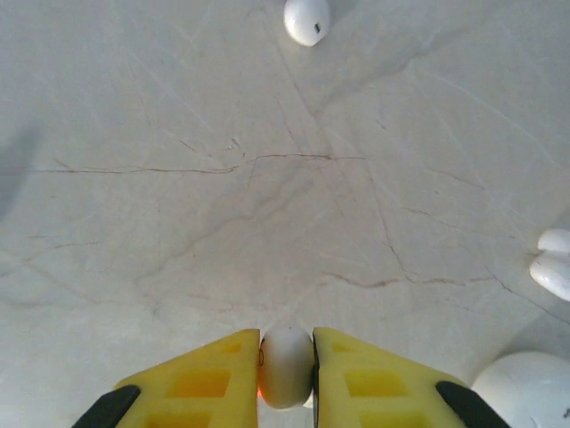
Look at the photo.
Weighing the grey marbled table seen at x=268, y=178 against the small white plastic earbud seen at x=285, y=369 for camera distance, the nearer is the small white plastic earbud.
The straight-line distance between the grey marbled table seen at x=268, y=178 and the point at x=521, y=389 is 121 mm.
Comparing how far the point at x=87, y=407 and the point at x=182, y=388 are from the camera, the farther is the point at x=87, y=407.
From the viewpoint of this photo, the point at x=246, y=320 is 138 mm away.
